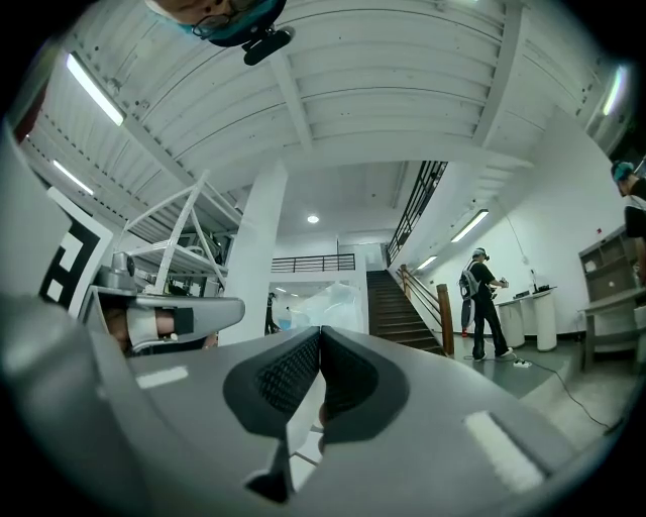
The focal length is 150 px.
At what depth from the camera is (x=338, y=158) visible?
4.748ft

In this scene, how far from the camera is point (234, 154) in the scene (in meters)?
1.573

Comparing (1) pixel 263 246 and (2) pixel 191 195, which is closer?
(2) pixel 191 195

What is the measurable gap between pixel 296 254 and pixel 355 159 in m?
6.557

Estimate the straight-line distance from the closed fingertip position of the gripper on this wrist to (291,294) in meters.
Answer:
7.849

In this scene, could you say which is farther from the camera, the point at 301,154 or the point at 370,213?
the point at 370,213

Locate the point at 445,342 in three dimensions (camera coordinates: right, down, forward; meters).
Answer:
(2.140, 1.558, 2.015)

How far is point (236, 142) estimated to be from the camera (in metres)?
1.426

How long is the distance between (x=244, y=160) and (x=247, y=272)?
1.569 meters

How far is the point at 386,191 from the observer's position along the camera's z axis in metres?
5.698

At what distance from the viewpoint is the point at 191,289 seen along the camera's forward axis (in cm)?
522.4

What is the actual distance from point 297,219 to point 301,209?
77.7cm

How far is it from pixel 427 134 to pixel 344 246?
603.1 centimetres

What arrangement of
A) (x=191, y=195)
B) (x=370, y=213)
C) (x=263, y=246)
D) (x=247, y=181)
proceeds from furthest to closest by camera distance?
1. (x=370, y=213)
2. (x=247, y=181)
3. (x=263, y=246)
4. (x=191, y=195)

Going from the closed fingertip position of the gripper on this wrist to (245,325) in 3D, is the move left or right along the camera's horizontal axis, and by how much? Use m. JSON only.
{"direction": "left", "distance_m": 0.508}

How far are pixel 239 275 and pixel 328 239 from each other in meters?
6.771

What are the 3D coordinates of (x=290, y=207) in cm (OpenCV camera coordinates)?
(-148.4, -209.0, 666.4)

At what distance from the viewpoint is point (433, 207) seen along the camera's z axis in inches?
97.24

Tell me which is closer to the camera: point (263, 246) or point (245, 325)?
point (245, 325)

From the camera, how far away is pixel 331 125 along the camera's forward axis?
1320 mm

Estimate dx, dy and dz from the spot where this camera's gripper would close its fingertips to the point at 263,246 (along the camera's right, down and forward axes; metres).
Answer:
(-0.466, -0.107, 1.069)

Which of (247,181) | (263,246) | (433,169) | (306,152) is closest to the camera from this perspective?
(263,246)

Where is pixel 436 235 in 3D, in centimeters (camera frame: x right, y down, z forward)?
(267.7, -42.2, 310.9)

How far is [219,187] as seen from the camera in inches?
70.80

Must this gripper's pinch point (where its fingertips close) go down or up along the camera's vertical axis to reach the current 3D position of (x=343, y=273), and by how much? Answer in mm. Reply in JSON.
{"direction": "down", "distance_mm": 814}

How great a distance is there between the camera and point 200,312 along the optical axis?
95 mm

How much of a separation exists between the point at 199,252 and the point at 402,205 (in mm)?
7316
